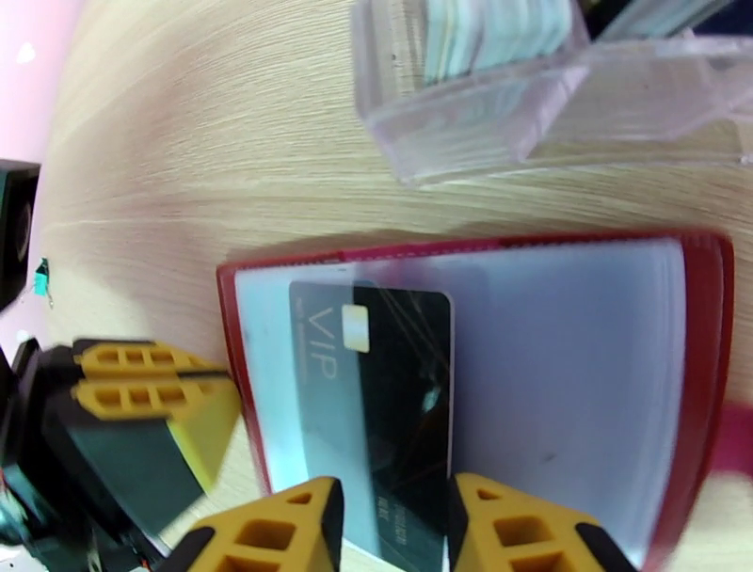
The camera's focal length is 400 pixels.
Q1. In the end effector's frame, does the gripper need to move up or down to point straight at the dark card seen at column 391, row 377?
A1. up

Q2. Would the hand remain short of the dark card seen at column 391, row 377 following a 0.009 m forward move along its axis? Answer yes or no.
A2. yes

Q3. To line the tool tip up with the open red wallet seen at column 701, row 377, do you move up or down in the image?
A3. up

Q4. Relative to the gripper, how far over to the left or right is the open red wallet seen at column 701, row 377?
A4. right 0.068 m

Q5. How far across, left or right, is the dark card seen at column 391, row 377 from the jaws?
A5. left 0.002 m

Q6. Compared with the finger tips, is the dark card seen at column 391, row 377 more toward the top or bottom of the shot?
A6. top

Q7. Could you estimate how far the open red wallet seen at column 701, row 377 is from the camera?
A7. 0.066 m

